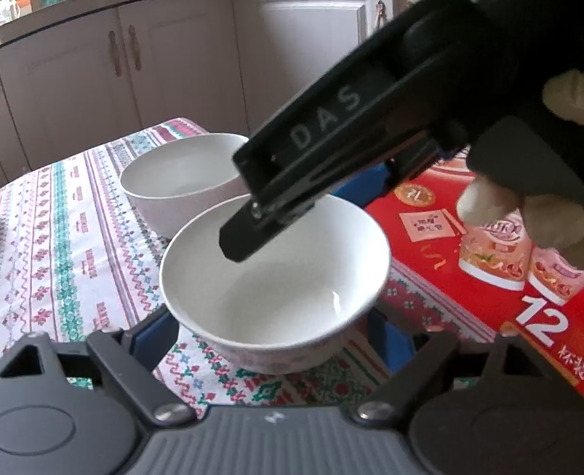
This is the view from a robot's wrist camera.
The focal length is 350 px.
The depth of pixel 85,37 is 711 millimeters.
The depth of the patterned tablecloth seen at 46,242 is 268 millimeters.
The depth of pixel 217,199 is 215 millimeters.
The depth of pixel 304,161 is 87 millimeters.
The depth of pixel 71,237 is 272 millimeters.
The depth of pixel 202,173 is 291 millimeters.
